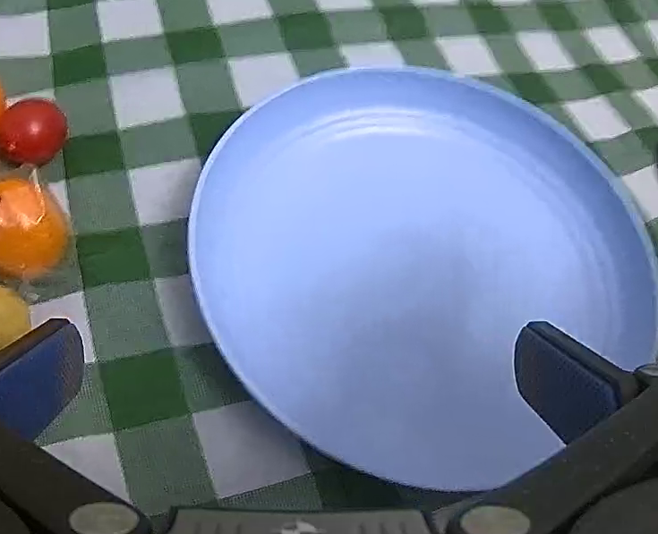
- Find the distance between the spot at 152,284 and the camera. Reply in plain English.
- About 9.9 inches from the camera.
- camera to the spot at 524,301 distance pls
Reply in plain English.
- The spot at 524,301 sits about 10.9 inches away.
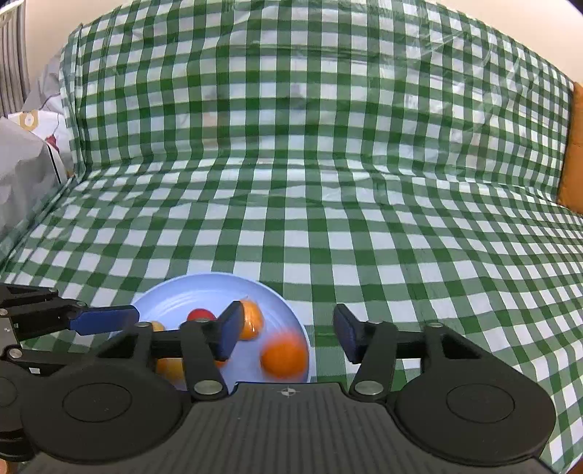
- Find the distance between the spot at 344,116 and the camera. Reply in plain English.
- About 20.0 inches from the camera.
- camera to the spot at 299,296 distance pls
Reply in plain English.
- The spot at 299,296 sits about 12.0 inches away.
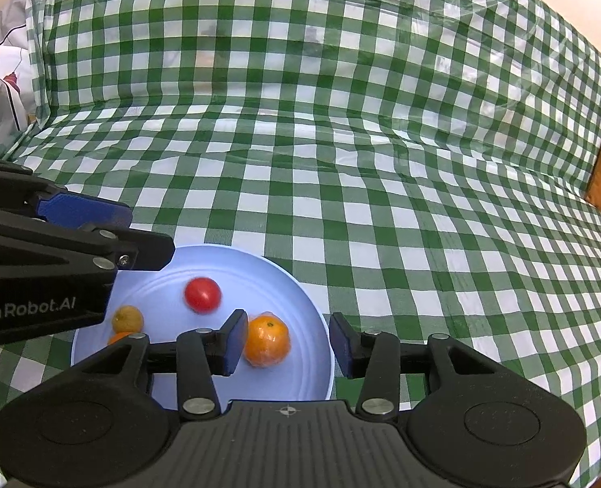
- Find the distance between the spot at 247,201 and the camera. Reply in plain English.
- About 13.2 inches from the camera.
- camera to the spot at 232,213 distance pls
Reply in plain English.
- The spot at 232,213 sits about 12.6 inches away.
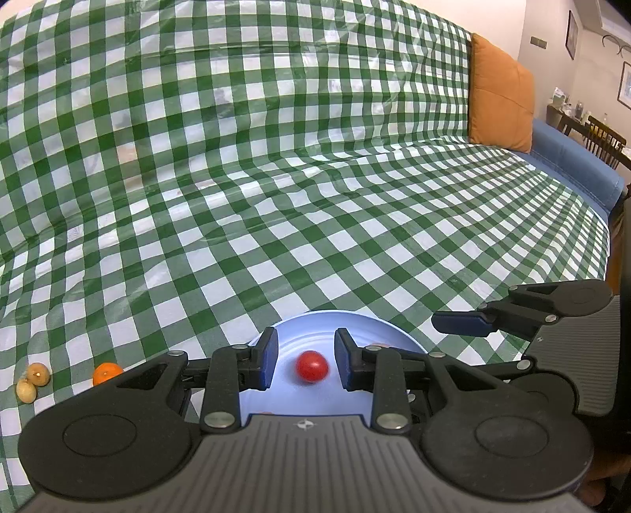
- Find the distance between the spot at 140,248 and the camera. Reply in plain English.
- About 14.1 inches from the camera.
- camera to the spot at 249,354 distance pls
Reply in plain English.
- The spot at 249,354 sits about 4.2 inches away.
